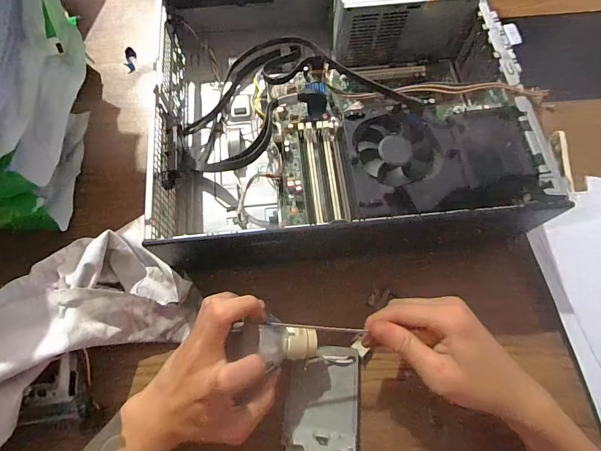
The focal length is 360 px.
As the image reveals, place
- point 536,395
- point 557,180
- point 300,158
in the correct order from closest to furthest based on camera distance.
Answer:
point 536,395, point 557,180, point 300,158

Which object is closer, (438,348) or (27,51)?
(438,348)

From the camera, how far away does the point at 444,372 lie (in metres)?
0.285

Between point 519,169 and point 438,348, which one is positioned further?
point 519,169

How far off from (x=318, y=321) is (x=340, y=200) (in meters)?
0.133

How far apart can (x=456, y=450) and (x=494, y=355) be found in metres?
0.124

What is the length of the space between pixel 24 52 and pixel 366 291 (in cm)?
42.2

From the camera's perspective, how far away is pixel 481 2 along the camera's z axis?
405mm

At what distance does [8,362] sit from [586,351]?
0.524 m

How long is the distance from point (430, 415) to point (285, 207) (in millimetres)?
250

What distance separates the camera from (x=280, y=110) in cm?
44.3

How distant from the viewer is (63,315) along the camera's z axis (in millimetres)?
312

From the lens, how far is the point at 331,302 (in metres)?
0.393

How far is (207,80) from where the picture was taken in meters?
0.470

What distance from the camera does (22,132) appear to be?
0.340m

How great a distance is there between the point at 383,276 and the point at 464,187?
0.383 feet

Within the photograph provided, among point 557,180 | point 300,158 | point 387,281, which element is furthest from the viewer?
point 300,158

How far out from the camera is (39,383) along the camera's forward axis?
1.050 ft

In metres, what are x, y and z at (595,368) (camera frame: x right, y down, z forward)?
(0.277, 0.134, 0.368)

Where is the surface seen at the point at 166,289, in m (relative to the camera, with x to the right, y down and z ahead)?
(-0.138, 0.065, 0.365)

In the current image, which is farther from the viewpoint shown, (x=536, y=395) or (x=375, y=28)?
(x=375, y=28)

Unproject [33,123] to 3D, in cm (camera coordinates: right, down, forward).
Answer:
(-27.5, -10.5, 35.2)

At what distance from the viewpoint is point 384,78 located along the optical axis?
0.459m
